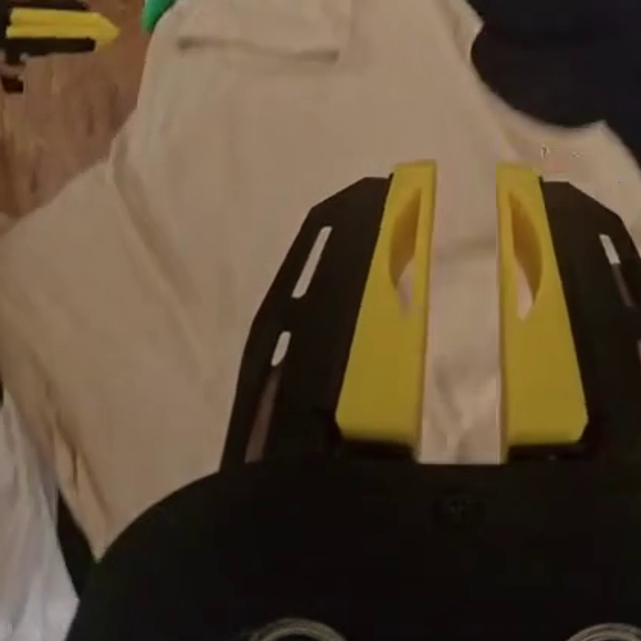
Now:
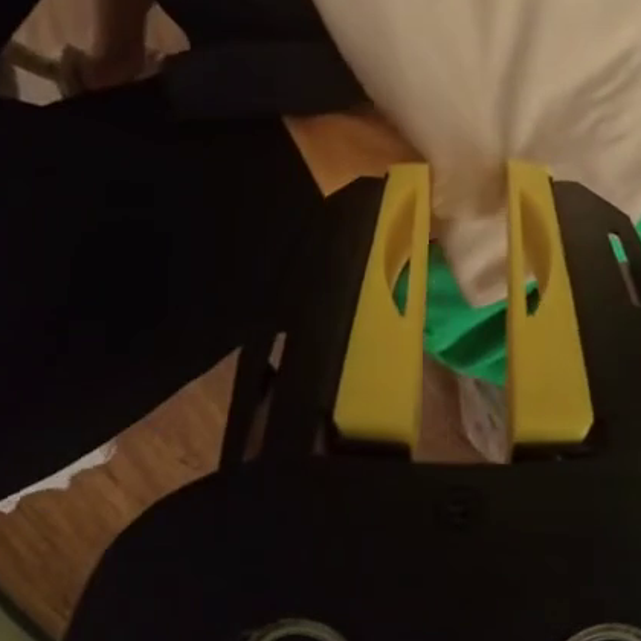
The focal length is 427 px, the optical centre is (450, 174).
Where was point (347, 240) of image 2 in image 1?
on the gripper
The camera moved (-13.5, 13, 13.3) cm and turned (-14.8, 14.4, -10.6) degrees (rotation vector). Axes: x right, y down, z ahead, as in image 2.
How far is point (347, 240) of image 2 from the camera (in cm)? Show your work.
In image 1: it moves with the camera, so can't triangulate
Estimated depth ≈ 9.0 cm
